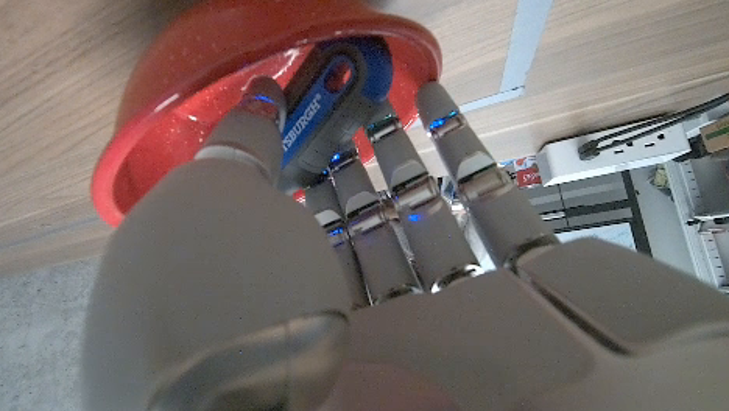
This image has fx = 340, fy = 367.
(1) So how far away from us is the surface at column 56, row 274 in this picture?
Solution: ~97 centimetres
(2) Give me the range from the camera to the surface at column 588, row 100.
Solution: ~37 centimetres
(3) If you stretched a string from the surface at column 588, row 100 straight to the surface at column 30, row 330, how long would it be?
Solution: ~136 centimetres
(4) Check: the surface at column 30, row 330 nearer than 50 centimetres to camera?
Solution: no
(5) Is the surface at column 676, row 30 more in the foreground than the surface at column 39, row 355?
Solution: yes
(6) Tell me the distance from the viewpoint to the surface at column 3, row 91.
Solution: ~17 centimetres
(7) Compute the depth of the surface at column 36, row 3 in camera coordinates.
Solution: ~12 centimetres
